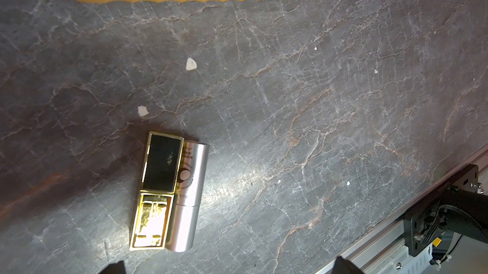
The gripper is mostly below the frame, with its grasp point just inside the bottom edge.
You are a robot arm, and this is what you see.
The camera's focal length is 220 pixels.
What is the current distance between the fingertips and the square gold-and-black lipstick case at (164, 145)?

~8.4 cm.

